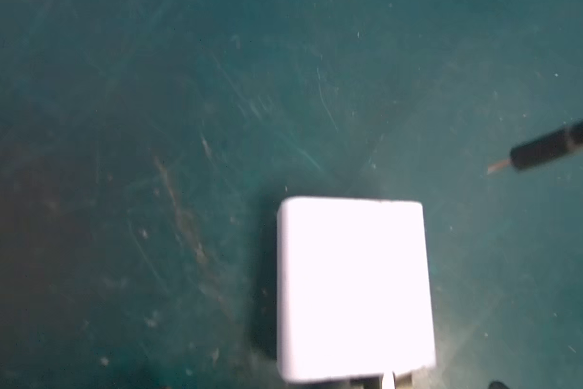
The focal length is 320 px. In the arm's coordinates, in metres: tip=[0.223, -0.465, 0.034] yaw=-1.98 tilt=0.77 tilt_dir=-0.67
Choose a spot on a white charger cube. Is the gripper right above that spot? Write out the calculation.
White charger cube: pixel (353, 287)
Going straight down, the gripper lands at: (329, 387)
Error right in the image ≈ 0.006 m
Error up in the image ≈ 0.027 m
Image right, in the arm's axes = (cos(yaw), sin(yaw)) = (cos(-1.98), sin(-1.98)) = (-0.398, -0.917)
Image up, in the arm's axes = (-sin(yaw), cos(yaw)) = (0.917, -0.398)
Move = error right × image right + error up × image up = 0.006 × (-0.398, -0.917) + 0.027 × (0.917, -0.398) = (0.022, -0.016) m
Target = tip + move = (0.223, -0.465) + (0.022, -0.016) = (0.245, -0.481) m
Distance to move = √(0.022² + (-0.016)²) = 0.027 m
Lined up (within 0.02 m)? 0.027 ≥ 0.02, so no
